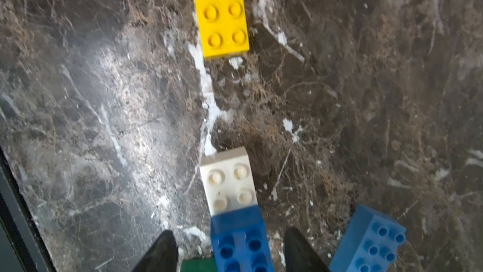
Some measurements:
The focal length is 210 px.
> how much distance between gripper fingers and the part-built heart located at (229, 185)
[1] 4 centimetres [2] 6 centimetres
[1] 4 centimetres
